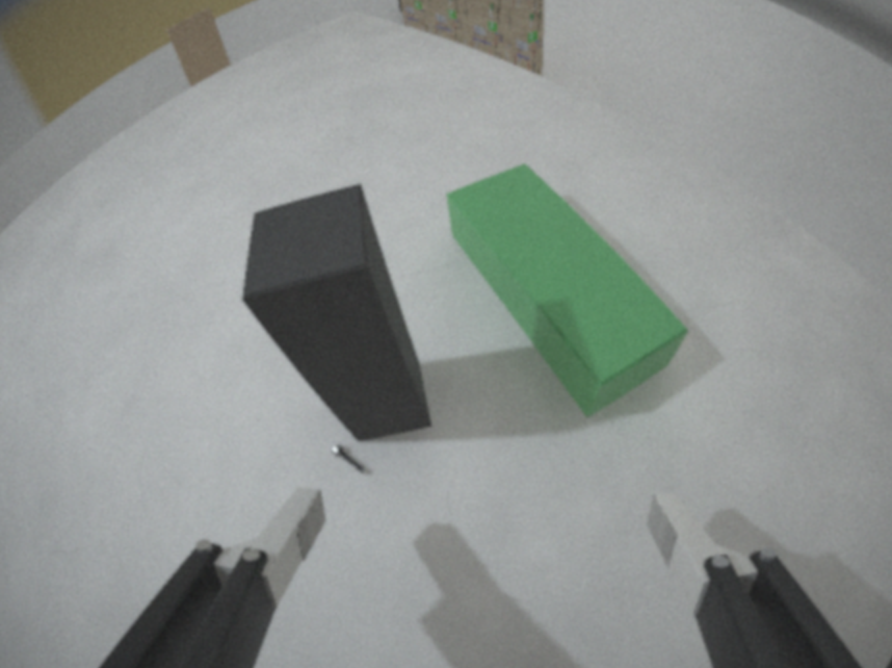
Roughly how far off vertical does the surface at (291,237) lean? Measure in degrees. About 90°
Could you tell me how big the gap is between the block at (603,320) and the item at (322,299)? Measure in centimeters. About 5.0 cm
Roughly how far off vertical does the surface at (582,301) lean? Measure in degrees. About 90°
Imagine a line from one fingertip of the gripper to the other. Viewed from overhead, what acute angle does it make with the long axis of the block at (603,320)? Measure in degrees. About 59°
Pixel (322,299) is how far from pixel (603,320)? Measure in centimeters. About 11.3 cm
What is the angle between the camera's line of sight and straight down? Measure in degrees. About 33°
